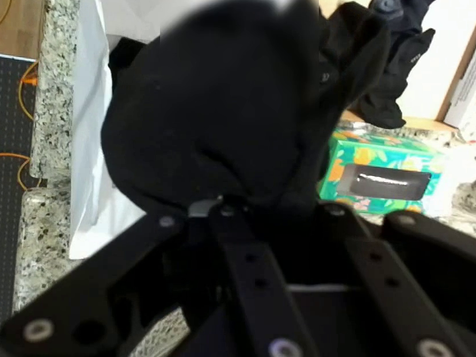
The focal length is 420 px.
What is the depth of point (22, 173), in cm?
148.5
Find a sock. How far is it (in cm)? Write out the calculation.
Pixel: (377, 107)
Opposite edges: (376, 126), (406, 35)
Span in the image = √((406 - 376)² + (126 - 35)²) = 96 px
Real span ≈ 14.8 cm
Depth = focal length · real span / span in the image = 420 · 14.8 / 96 = 64.8 cm
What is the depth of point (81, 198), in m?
0.337
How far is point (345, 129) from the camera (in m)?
0.709
